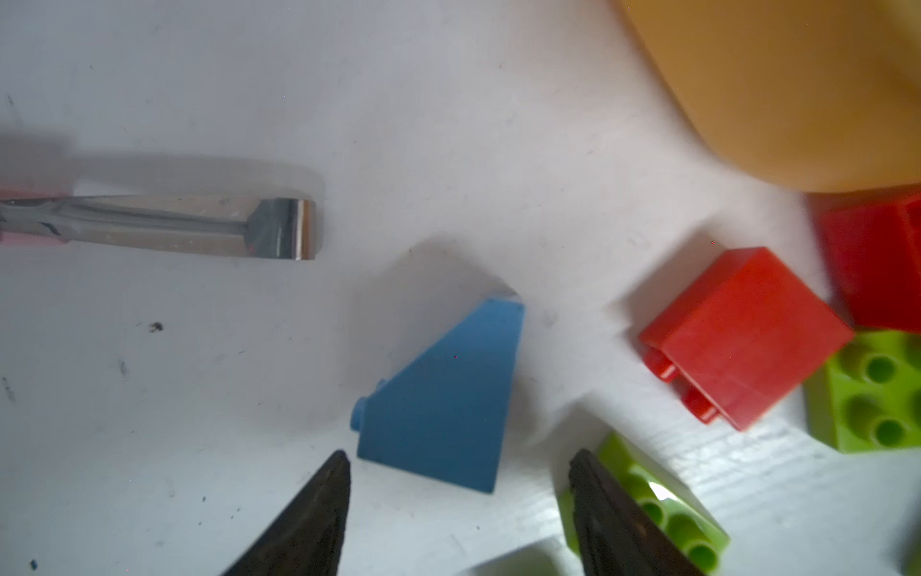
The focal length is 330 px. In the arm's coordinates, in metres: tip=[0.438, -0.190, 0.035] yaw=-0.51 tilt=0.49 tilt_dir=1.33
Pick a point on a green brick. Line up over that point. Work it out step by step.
Green brick: at (663, 497)
Spot straight below the gripper: (456, 468)
Error right in the image: about 0.058 m
Error up in the image: about -0.005 m
Image right, in the arm's axes = (cos(yaw), sin(yaw)) = (cos(-0.51), sin(-0.51)) = (0.873, -0.488)
Image up, in the arm's axes = (-sin(yaw), cos(yaw)) = (0.488, 0.873)
Move = error right * image right + error up * image up = 0.058 * (0.873, -0.488) + (-0.005) * (0.488, 0.873) = (0.048, -0.033) m
New position = tip + move = (0.438, -0.190) + (0.048, -0.033) = (0.486, -0.223) m
Distance to move = sqrt(0.048^2 + (-0.033)^2) = 0.058 m
Lined up before the move (within 0.02 m)? 0.058 >= 0.02, so no
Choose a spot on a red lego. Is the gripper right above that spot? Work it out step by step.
Red lego: at (746, 332)
Spot straight below the gripper: (456, 468)
Error right in the image: about 0.081 m
Error up in the image: about 0.037 m
Image right, in the arm's axes = (cos(yaw), sin(yaw)) = (cos(-0.51), sin(-0.51)) = (0.873, -0.488)
Image up, in the arm's axes = (-sin(yaw), cos(yaw)) = (0.488, 0.873)
Move = error right * image right + error up * image up = 0.081 * (0.873, -0.488) + 0.037 * (0.488, 0.873) = (0.089, -0.007) m
New position = tip + move = (0.438, -0.190) + (0.089, -0.007) = (0.527, -0.197) m
Distance to move = sqrt(0.089^2 + (-0.007)^2) = 0.089 m
Lined up (within 0.02 m)? 0.089 >= 0.02, so no
